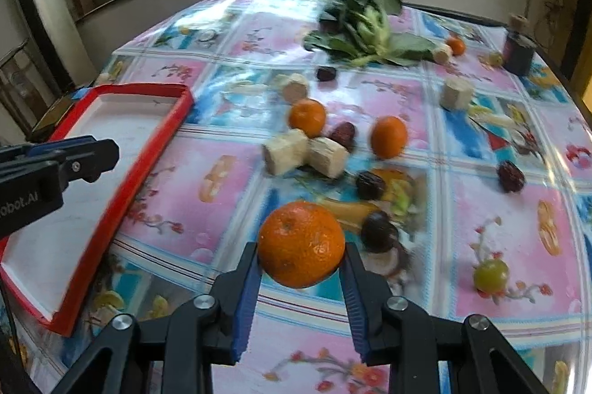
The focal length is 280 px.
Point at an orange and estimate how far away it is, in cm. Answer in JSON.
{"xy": [300, 243], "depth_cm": 10.3}
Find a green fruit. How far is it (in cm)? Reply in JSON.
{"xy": [491, 275], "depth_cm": 13.4}
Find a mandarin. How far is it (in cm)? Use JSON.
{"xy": [388, 137], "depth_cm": 20.1}
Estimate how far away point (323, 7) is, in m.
0.42
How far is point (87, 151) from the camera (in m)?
0.14
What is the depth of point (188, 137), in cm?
27.1
